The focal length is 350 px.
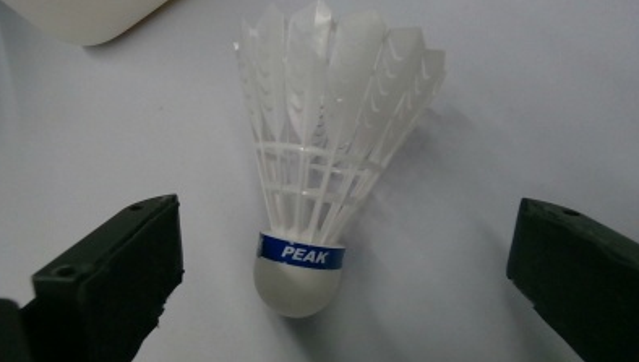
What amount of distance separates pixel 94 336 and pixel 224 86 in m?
0.127

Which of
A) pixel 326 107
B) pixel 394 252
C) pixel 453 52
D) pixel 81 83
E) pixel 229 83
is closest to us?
pixel 326 107

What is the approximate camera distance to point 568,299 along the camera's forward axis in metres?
0.071

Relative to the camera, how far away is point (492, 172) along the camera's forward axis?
114 millimetres

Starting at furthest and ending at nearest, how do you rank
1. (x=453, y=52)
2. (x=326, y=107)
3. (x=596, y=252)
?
(x=453, y=52), (x=326, y=107), (x=596, y=252)

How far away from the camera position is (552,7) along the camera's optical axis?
13.1cm

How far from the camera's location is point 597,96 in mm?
115

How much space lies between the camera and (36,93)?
197 mm

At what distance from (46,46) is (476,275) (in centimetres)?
26.5

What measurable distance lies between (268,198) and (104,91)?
0.139 metres

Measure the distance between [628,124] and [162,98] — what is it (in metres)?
0.180

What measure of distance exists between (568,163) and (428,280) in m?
0.056

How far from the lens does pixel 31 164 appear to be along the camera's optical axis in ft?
0.571

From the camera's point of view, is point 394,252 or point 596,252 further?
point 394,252

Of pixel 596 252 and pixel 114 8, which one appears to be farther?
pixel 114 8

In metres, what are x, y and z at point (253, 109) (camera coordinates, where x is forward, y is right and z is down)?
(0.097, -0.018, -0.020)

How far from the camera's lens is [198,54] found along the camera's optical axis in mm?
172

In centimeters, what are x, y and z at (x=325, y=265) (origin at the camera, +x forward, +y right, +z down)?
(9.4, 0.1, 2.2)

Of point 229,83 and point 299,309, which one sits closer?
point 299,309

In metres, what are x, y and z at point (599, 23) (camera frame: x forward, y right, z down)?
(0.124, 0.096, -0.054)

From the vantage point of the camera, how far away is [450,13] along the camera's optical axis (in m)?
0.142

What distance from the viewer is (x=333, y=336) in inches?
4.22
